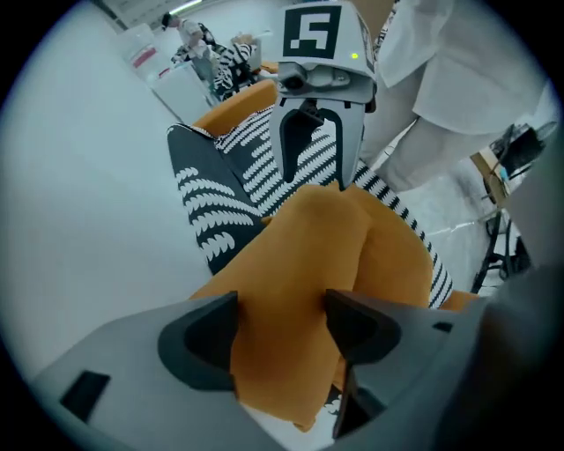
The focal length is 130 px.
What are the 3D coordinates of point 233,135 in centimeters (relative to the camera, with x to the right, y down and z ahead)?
(-29.1, -54.6, 67.9)

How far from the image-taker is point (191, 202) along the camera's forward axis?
0.977 ft

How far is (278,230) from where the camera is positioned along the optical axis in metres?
0.164

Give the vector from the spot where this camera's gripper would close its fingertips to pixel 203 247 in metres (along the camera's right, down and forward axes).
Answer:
(-0.178, -0.009, 0.152)

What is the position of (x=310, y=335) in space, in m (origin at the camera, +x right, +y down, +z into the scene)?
(0.023, 0.088, 0.089)

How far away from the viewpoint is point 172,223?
23.8 cm

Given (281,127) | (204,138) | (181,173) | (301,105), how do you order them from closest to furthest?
(301,105)
(281,127)
(181,173)
(204,138)

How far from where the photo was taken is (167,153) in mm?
356

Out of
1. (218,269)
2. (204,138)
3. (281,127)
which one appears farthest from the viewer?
(204,138)

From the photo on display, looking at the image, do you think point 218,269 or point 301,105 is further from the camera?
point 218,269

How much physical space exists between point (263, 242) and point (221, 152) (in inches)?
29.34

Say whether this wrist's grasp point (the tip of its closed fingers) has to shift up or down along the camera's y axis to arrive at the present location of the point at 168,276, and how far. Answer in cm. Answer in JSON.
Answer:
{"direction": "down", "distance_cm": 2.6}

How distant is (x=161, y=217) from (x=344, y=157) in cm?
33.3

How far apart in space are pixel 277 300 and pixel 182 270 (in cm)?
19.1

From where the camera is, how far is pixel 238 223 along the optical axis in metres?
0.352

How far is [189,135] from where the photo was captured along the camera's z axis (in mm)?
482

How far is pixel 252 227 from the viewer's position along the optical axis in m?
0.396

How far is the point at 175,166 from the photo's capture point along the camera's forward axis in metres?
0.342

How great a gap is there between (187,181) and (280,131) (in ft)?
1.055

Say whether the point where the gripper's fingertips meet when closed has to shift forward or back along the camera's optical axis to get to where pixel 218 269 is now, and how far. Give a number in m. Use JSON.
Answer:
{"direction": "forward", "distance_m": 0.139}

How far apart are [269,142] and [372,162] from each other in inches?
20.20

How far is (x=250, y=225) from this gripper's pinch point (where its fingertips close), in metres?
0.313

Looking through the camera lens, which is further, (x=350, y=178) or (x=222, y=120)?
(x=222, y=120)

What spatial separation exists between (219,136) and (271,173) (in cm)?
48.0

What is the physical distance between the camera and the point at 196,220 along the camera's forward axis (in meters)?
0.281

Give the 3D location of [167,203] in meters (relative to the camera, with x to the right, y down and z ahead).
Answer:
(-0.267, -0.053, 0.255)

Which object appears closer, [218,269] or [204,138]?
[218,269]
